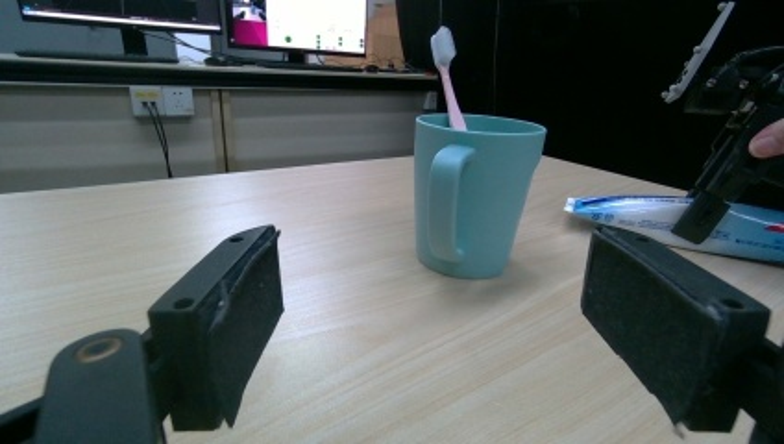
Query: In a list sorted by decreasing x-coordinate, would an object exactly at the image centre come after or before the toothpaste tube?
Result: After
Query: Turn this picture upside down. Is the toothpaste tube then on the left or right of the mug?
Result: Left
Query: Scanning the photo from top to bottom, do you reach the mug after the toothpaste tube?
Result: No
